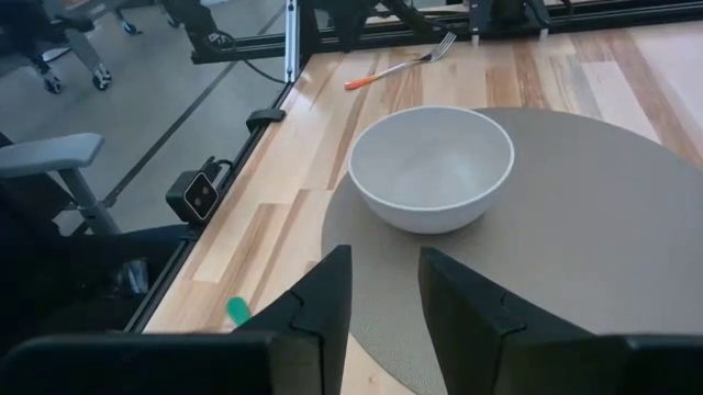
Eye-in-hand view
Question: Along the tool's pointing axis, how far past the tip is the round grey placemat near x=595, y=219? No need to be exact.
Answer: 0.21 metres.

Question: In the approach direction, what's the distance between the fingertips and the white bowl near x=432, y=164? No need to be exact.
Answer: 0.31 metres.

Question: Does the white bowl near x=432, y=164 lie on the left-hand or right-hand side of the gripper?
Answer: Right.

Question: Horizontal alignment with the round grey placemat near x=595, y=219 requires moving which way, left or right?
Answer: Right.

